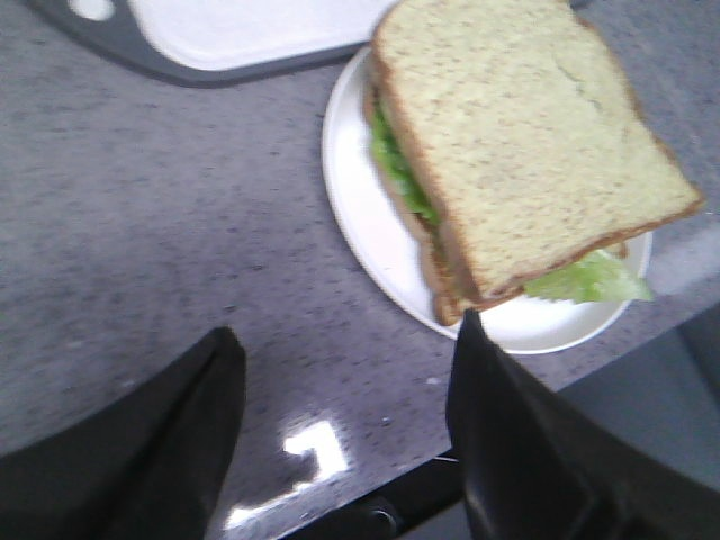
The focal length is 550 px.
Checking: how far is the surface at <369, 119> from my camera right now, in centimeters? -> 28.2
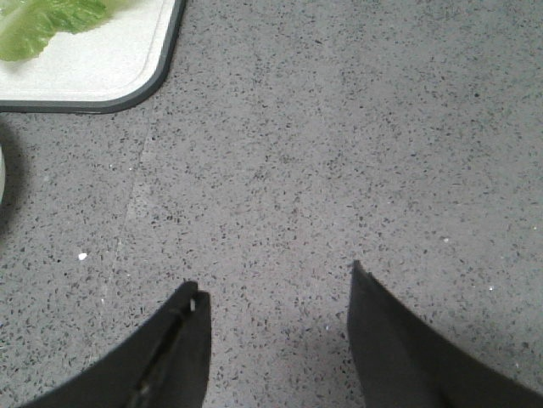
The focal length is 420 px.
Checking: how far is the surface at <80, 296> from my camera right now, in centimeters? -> 24.4
